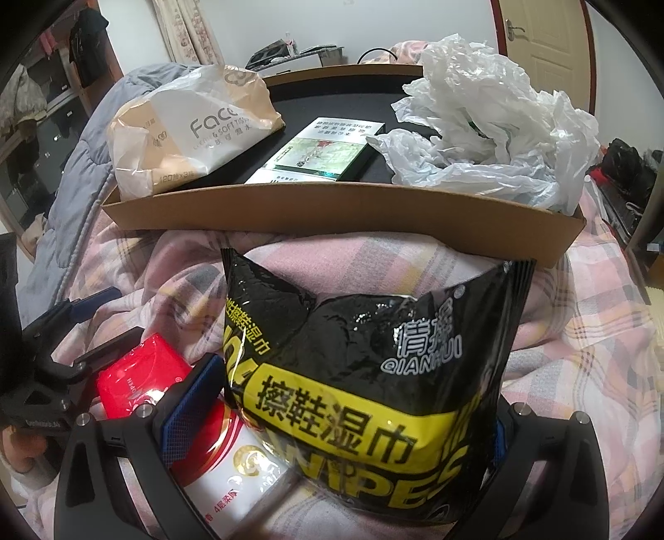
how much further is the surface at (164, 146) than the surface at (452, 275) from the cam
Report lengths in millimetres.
38 millimeters, approximately.
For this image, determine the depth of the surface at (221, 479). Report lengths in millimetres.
That's 72 millimeters.
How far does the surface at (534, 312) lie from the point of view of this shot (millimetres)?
Roughly 83 millimeters.
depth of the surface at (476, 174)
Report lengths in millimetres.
The depth is 78 millimeters.
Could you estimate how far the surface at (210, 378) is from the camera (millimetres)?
87 millimeters, roughly.
